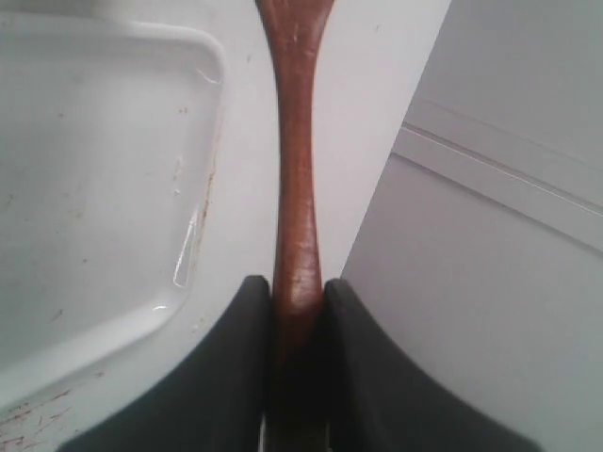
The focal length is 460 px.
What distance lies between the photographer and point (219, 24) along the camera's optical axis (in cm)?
25.5

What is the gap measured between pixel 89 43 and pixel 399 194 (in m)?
0.797

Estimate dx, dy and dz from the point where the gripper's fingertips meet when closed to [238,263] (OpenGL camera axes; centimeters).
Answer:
(-4.9, -1.4, -25.0)

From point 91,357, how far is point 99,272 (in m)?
0.059

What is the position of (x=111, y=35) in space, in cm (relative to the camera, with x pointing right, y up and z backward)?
(-8.4, 7.6, -20.8)

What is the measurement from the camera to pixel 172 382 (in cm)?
7.3

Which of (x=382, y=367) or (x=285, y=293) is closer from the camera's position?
(x=382, y=367)

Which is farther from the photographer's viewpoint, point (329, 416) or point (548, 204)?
point (548, 204)

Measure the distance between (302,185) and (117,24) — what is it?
0.486ft

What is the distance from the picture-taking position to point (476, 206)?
33.75 inches

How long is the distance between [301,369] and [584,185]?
0.801 metres

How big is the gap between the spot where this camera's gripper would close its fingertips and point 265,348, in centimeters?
2.6

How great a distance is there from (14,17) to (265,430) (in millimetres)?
171

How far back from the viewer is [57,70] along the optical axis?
0.645 ft

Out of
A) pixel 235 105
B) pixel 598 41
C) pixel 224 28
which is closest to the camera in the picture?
pixel 224 28

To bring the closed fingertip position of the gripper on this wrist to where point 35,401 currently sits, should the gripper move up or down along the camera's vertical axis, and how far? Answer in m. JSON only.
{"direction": "down", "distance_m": 0.079}

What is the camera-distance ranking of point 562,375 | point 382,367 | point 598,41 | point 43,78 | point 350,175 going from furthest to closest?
point 562,375
point 598,41
point 350,175
point 43,78
point 382,367

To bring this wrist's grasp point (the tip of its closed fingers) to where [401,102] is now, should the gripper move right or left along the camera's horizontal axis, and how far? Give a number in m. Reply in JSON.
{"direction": "right", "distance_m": 0.106}

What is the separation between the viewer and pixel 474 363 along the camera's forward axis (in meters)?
0.897

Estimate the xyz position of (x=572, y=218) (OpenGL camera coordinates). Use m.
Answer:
(0.449, -0.021, -0.774)

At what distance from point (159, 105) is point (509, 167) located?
2.364 feet

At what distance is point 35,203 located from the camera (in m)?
0.214

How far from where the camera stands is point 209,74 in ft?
0.860

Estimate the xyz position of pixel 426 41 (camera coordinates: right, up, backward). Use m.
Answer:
(0.127, 0.166, -0.472)

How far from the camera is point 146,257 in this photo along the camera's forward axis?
11.21 inches

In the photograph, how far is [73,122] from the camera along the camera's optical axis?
21.2 cm

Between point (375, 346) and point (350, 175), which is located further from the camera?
point (350, 175)
